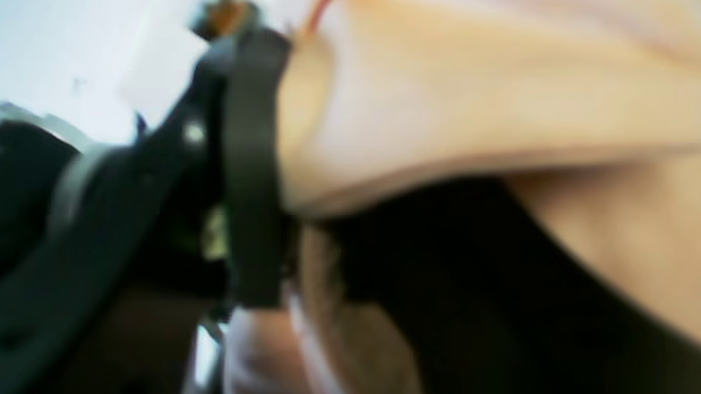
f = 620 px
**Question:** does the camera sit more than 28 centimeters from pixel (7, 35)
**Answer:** Yes

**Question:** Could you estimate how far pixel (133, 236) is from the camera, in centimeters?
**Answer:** 7.3

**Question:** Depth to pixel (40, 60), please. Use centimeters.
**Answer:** 43.7

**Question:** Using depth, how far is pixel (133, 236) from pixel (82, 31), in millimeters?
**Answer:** 392

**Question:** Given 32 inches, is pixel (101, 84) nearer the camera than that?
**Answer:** Yes

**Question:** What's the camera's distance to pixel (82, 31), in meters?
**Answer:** 0.409

